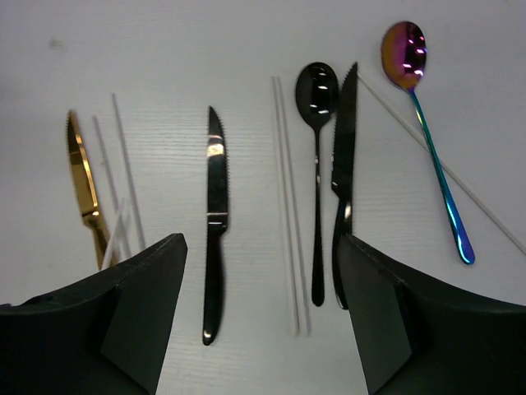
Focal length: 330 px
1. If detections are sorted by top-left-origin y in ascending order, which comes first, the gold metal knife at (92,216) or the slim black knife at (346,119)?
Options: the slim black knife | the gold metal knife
the slim black knife
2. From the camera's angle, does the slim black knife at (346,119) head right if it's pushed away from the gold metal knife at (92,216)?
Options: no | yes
yes
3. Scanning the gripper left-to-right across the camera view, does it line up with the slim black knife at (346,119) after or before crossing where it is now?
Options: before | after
after
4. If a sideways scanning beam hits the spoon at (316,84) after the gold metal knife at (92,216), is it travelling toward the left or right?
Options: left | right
right
